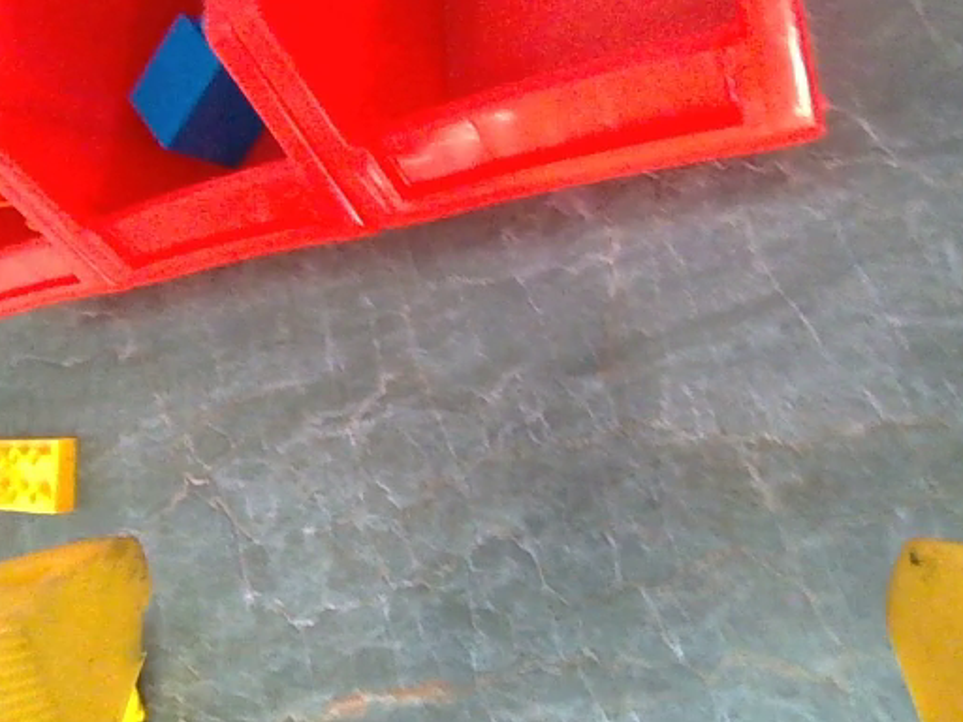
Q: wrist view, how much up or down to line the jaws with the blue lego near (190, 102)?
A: 2.4 cm up
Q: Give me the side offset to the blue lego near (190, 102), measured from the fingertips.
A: 11.1 cm left
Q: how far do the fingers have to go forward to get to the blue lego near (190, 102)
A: 18.4 cm
